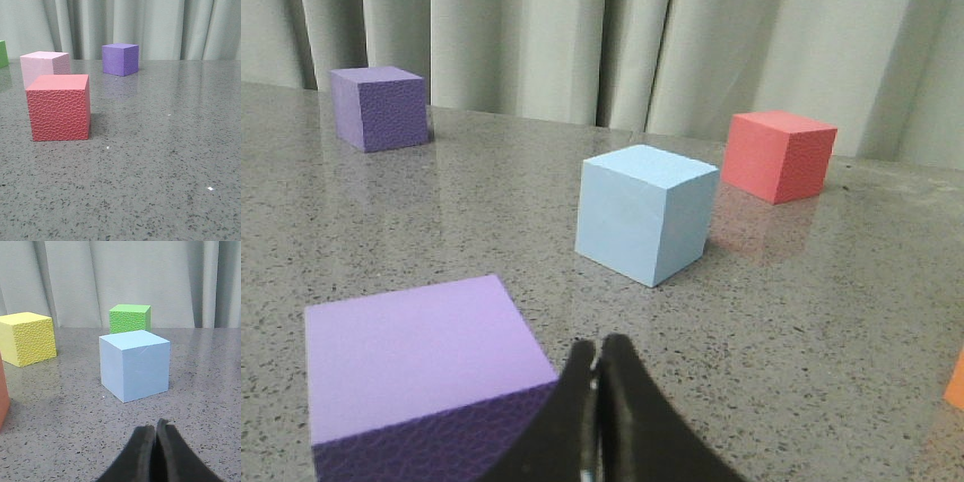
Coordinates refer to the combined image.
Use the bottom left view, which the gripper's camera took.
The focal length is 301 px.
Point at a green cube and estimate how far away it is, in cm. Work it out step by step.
Location: (130, 318)
Endpoints: (109, 319), (150, 319)
Size in pixels = 150 − 109 = 41 px
Real size ≈ 7.0 cm
Depth = focal length × real size ÷ size in pixels = 301 × 7.0 ÷ 41 = 51.4 cm
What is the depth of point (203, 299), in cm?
63.3
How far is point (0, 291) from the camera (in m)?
0.60
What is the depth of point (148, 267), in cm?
59.4
